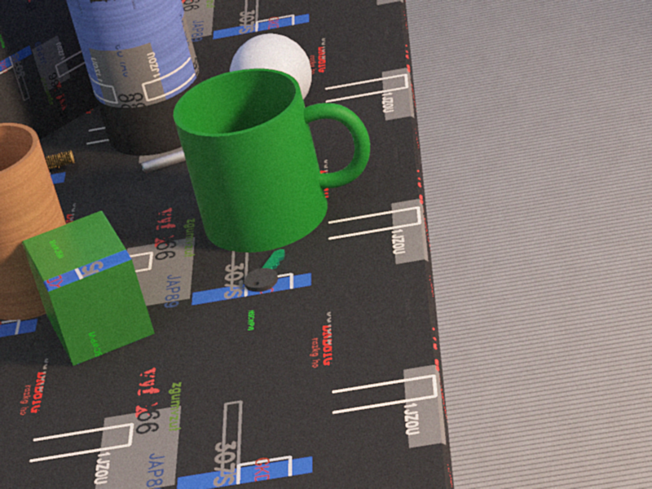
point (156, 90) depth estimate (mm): 1335
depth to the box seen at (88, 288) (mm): 1148
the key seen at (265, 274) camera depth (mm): 1206
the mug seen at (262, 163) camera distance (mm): 1199
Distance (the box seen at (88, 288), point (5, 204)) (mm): 79
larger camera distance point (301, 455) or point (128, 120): point (128, 120)
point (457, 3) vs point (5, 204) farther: point (457, 3)
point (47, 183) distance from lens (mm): 1199
